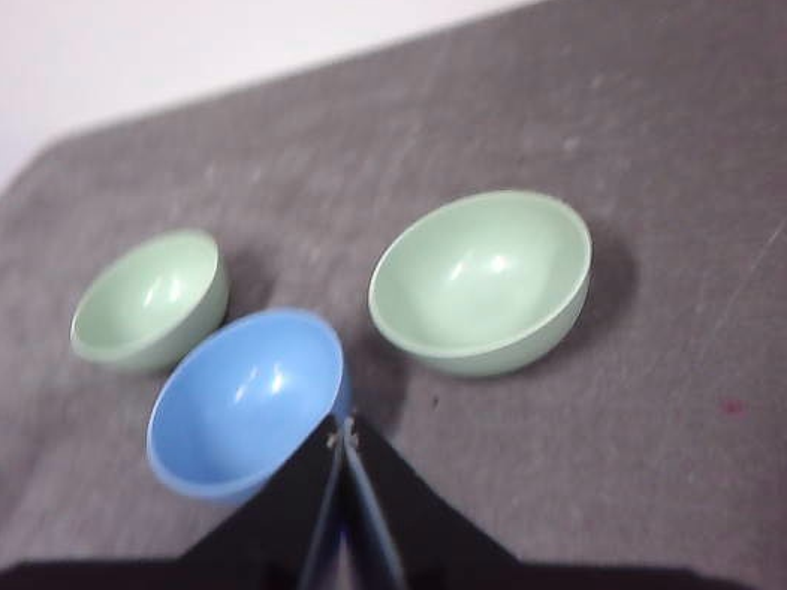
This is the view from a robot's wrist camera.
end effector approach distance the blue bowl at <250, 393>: 30.9 centimeters
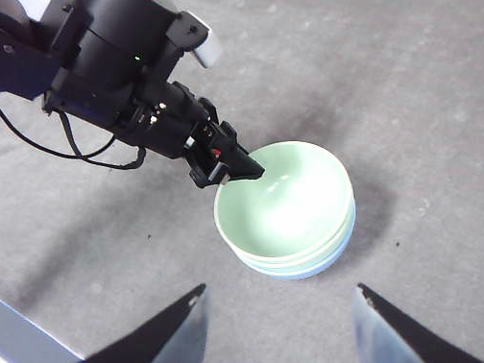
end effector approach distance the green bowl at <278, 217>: 31.7 centimeters
